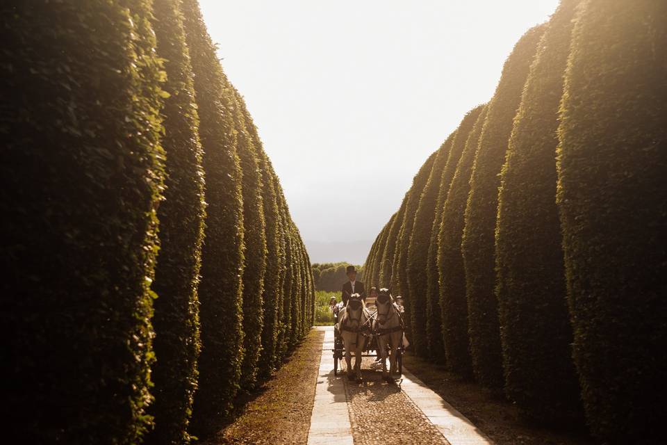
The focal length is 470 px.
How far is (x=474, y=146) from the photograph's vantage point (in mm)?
13852

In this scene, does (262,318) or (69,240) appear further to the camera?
(262,318)

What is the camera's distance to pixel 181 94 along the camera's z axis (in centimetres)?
635

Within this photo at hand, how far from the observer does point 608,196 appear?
18.6ft

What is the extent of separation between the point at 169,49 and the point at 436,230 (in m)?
11.1

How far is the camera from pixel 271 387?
11.8 metres

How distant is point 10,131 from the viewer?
2912 millimetres

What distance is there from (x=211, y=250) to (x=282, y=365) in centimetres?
952

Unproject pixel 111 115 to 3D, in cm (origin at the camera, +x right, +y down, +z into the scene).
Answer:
(-168, -81, 356)

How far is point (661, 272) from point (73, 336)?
18.8 feet

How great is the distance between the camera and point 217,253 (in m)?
7.85

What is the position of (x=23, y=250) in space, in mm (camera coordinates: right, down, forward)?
(-1892, 172, 2865)

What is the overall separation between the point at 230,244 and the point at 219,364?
6.61 ft

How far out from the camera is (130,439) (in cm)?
353

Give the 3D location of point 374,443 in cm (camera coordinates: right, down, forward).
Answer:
(58, 318, 674)

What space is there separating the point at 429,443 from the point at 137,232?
16.9 feet

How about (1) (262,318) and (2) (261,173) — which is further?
(2) (261,173)

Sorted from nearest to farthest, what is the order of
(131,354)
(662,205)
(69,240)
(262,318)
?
(69,240) < (131,354) < (662,205) < (262,318)

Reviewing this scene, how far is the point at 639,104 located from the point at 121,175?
5661 millimetres

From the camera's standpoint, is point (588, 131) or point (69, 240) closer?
point (69, 240)

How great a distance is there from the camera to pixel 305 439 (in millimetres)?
6898

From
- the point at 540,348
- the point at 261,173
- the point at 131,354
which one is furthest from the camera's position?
the point at 261,173

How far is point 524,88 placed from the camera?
8.84 m
